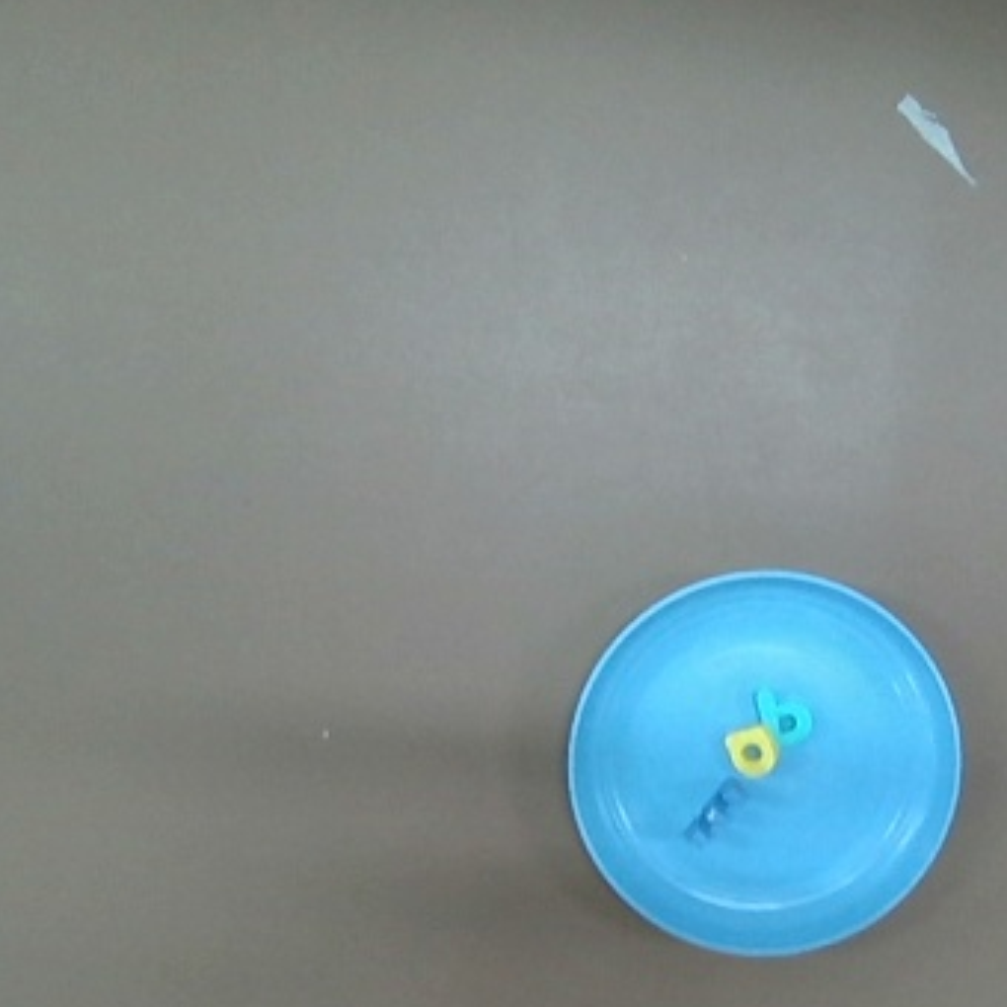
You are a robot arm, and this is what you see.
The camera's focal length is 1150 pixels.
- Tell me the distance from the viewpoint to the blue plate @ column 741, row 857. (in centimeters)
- That's 59.9 centimeters.
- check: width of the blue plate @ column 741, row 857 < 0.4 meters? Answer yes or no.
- yes
